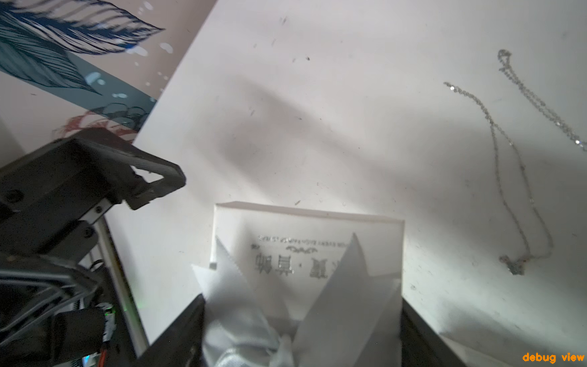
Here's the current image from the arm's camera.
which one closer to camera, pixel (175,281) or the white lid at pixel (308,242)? The white lid at pixel (308,242)
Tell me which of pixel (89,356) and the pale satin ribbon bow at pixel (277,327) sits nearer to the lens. The pale satin ribbon bow at pixel (277,327)
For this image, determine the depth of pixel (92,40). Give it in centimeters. 43.4 centimetres
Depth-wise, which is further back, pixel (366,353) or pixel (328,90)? Pixel (328,90)
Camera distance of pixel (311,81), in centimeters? 30.2 centimetres
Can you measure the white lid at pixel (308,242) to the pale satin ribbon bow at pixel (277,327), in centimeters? 3.0 centimetres
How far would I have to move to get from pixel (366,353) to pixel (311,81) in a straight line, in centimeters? 29.1 centimetres
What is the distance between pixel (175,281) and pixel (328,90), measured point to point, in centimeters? 33.5 centimetres
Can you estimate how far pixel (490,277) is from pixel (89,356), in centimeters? 52.6 centimetres
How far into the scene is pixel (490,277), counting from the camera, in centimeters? 17.2 centimetres
